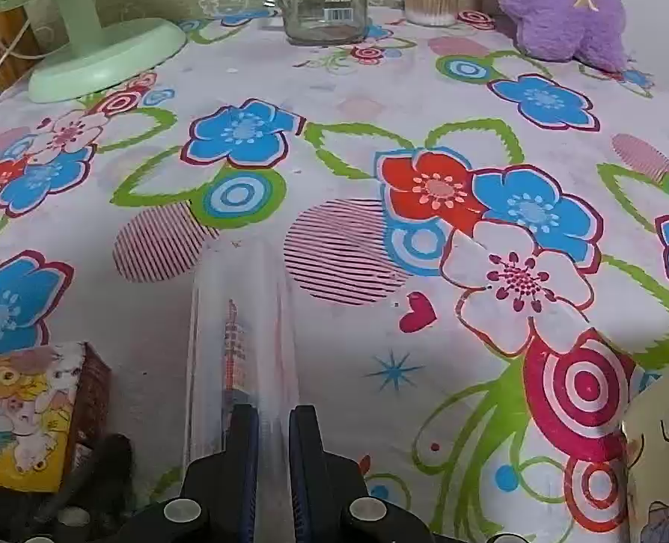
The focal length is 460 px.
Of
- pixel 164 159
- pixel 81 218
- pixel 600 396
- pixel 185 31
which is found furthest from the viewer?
pixel 185 31

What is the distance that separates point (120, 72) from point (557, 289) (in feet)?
1.25

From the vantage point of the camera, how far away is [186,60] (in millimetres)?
374

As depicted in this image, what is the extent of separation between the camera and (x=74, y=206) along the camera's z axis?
0.23 metres

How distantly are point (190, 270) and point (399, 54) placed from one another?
10.49 inches

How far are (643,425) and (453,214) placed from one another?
0.425 feet

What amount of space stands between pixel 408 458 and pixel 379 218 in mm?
112

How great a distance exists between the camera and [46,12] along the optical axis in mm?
435

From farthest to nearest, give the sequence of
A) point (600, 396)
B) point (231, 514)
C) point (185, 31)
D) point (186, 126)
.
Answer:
point (185, 31) > point (186, 126) > point (600, 396) > point (231, 514)

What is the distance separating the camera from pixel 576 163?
24.5 centimetres

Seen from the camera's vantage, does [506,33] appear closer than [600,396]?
No

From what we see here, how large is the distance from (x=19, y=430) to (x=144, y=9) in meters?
0.52

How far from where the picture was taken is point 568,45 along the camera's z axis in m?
0.34

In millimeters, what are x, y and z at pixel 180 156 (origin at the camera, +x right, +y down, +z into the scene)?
(-90, -70, 258)

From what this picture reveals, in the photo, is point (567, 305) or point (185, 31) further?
point (185, 31)

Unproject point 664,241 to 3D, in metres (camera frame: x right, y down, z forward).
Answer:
(0.179, -0.020, 0.201)

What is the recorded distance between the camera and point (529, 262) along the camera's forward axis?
0.19 meters

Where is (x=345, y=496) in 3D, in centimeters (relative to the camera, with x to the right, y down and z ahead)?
(0.3, 4.5, 8.4)

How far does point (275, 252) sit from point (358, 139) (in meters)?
0.10

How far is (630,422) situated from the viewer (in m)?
0.12

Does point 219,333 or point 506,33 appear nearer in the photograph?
point 219,333

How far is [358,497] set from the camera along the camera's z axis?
0.278 feet

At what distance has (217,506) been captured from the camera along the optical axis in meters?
0.08
